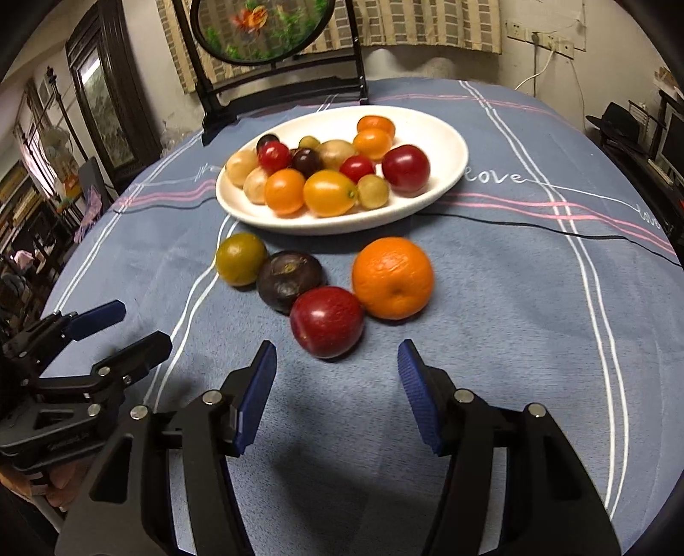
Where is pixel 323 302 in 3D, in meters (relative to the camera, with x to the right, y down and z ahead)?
(-0.007, 0.011, 0.127)

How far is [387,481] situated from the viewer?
3.81 inches

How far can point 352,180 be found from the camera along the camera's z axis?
0.208 m

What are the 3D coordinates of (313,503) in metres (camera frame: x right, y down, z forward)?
(-0.012, 0.109, 0.093)

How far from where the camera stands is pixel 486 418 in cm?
6.2

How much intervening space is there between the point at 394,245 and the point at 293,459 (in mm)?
122

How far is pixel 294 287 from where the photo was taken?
0.503ft

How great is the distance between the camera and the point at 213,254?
217 mm

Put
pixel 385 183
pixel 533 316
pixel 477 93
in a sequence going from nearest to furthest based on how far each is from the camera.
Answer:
pixel 533 316 < pixel 385 183 < pixel 477 93

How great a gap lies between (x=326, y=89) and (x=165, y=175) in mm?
348

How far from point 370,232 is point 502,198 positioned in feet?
0.417

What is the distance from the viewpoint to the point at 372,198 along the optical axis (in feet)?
0.635

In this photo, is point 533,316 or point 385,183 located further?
point 385,183

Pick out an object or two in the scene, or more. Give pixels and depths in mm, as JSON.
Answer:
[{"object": "yellow-green round fruit", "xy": [241, 258], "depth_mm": 168}, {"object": "oval white ceramic dish", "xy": [444, 141], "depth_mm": 231}, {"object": "glossy dark red plum", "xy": [326, 321], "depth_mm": 124}, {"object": "round orange", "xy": [391, 278], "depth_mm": 127}, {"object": "wrinkled dark purple fruit", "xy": [288, 278], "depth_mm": 157}]

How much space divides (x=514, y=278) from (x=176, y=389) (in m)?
0.241

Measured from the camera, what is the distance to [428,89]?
414 mm

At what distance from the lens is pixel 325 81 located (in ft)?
1.346

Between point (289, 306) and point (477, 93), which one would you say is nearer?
point (289, 306)
